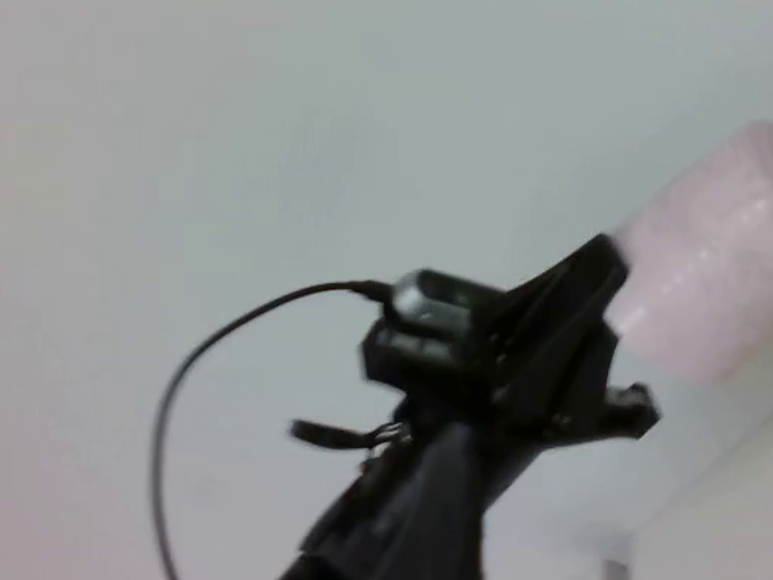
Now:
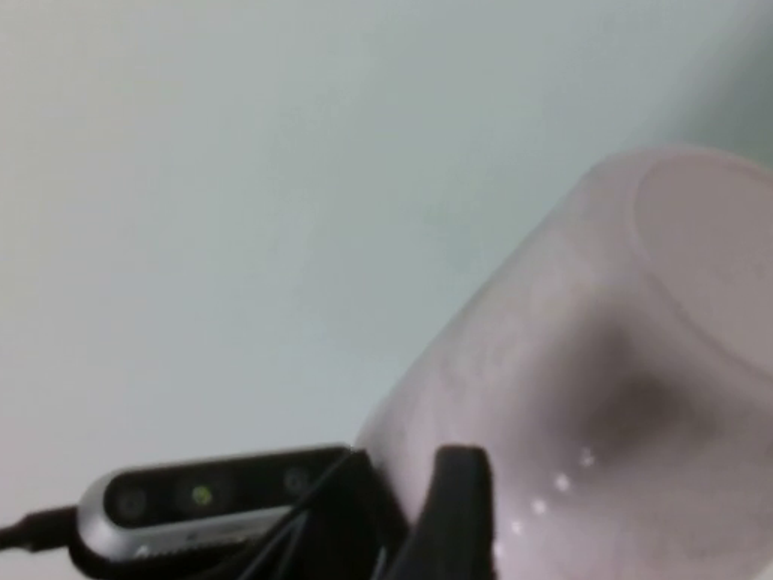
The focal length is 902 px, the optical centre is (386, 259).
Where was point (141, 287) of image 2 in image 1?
[303, 176]
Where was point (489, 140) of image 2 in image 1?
[558, 104]
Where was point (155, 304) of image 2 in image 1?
[309, 192]
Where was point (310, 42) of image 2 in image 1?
[452, 15]
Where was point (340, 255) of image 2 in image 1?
[442, 177]
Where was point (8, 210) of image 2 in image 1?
[235, 101]
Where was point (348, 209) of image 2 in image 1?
[454, 141]
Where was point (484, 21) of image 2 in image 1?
[567, 19]
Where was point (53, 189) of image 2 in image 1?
[267, 91]
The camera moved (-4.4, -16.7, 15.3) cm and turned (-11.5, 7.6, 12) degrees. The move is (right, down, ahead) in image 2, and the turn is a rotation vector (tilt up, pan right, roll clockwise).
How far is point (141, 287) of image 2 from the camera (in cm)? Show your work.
Match in image 1: (303, 176)
Lens distortion: small
Without the rotation = (303, 176) rotated by (11.5, -7.6, -12) degrees = (139, 18)
Parallax in y = 18 - 287 = -269 px
Pixels from centre = 18 - 259 = -241 px
Depth = (focal length * move down - pixels from centre * move ahead) / parallax = (902 * (-16.7) - (-241) * 15.3) / (-269) = (-15063.4 - (-3687.3)) / (-269) = -11376.1 / (-269) = 42.3 cm
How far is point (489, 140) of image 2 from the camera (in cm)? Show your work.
Match in image 1: (558, 104)
Lens distortion: small
Without the rotation = (558, 104) rotated by (11.5, -7.6, -12) degrees = (386, -109)
Parallax in y = -109 - 140 = -249 px
Pixels from centre = -109 - 259 = -368 px
Depth = (focal length * move down - pixels from centre * move ahead) / parallax = (902 * (-16.7) - (-368) * 15.3) / (-249) = (-15063.4 - (-5630.4)) / (-249) = -9433 / (-249) = 37.9 cm
